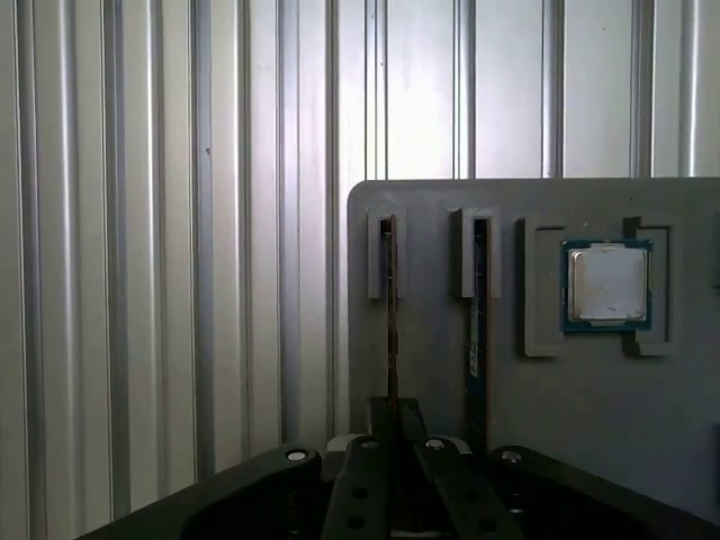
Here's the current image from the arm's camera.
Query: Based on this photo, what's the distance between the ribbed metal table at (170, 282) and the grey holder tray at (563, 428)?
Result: approximately 18.6 cm
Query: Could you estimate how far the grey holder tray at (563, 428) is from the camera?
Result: approximately 19.2 cm
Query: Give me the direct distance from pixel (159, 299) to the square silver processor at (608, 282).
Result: approximately 19.3 cm
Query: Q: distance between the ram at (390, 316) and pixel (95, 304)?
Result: approximately 13.5 cm
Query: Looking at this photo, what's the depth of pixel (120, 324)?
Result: approximately 20.2 cm
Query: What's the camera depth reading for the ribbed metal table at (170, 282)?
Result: approximately 20.1 cm
